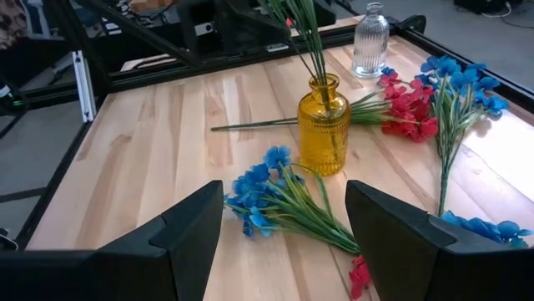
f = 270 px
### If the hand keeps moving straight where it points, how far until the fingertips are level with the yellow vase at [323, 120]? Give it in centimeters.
Roughly 20.7 centimeters

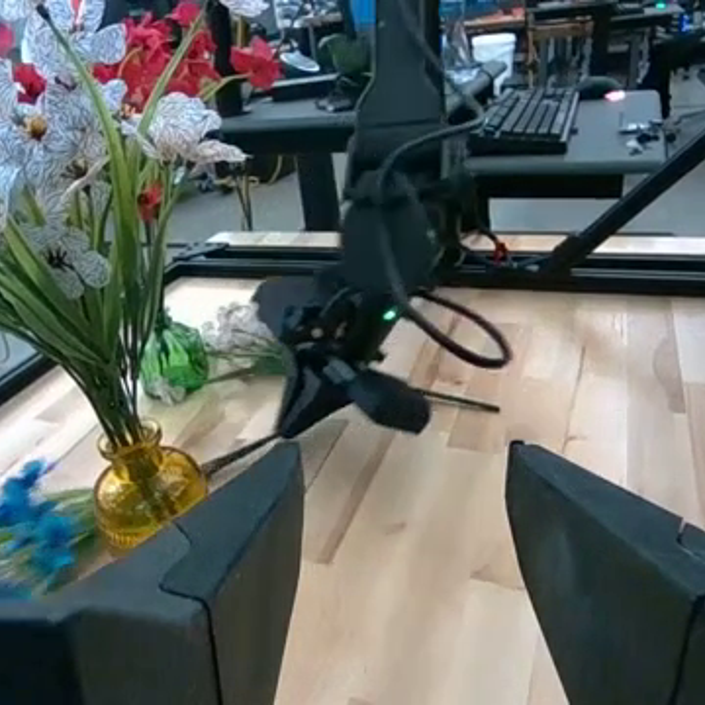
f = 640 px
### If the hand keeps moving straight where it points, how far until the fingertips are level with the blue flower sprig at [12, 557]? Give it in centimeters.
Roughly 26.4 centimeters

